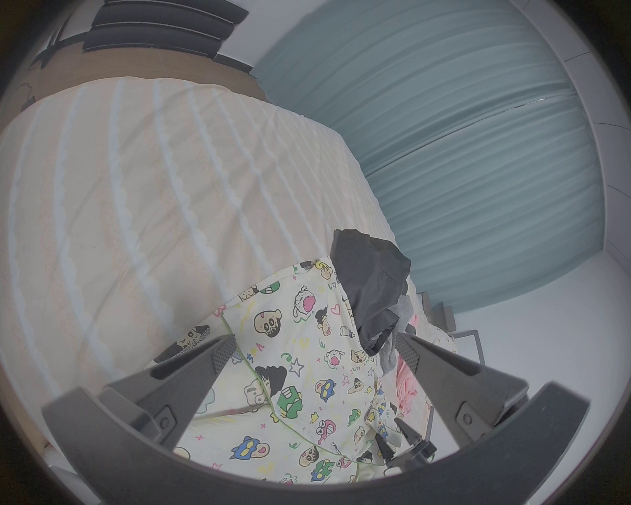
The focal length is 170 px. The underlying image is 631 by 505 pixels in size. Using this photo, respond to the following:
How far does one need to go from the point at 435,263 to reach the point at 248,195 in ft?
5.42

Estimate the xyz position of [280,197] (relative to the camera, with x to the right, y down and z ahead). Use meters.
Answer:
(-0.069, -0.112, 0.334)

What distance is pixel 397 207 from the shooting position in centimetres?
131.5

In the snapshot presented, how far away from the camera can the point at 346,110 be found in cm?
112.0

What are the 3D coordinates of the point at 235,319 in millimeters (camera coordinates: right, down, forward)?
(-94, 81, 185)

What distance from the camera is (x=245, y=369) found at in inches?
6.71

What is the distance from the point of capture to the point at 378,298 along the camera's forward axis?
1.088 feet

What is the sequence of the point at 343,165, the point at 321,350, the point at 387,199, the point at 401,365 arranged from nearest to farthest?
the point at 321,350, the point at 401,365, the point at 343,165, the point at 387,199

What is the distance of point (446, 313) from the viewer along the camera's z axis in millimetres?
1459

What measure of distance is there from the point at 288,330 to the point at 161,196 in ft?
0.82

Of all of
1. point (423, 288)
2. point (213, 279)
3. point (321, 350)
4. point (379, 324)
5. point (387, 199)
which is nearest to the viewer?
point (213, 279)

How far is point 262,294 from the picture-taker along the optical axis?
0.751 feet

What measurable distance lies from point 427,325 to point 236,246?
1510 mm

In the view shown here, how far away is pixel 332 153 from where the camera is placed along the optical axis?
2.271 ft

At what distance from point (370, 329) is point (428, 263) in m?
1.43

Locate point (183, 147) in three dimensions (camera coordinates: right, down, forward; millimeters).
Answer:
(-199, -159, 193)

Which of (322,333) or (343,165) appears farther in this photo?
(343,165)

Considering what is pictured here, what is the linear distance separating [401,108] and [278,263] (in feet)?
4.78

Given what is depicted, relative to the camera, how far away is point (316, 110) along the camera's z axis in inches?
47.75

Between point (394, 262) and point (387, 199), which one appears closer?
point (394, 262)

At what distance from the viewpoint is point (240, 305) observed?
0.20 metres

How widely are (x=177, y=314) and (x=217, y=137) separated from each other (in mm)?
297

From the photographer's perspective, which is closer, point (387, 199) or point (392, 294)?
point (392, 294)
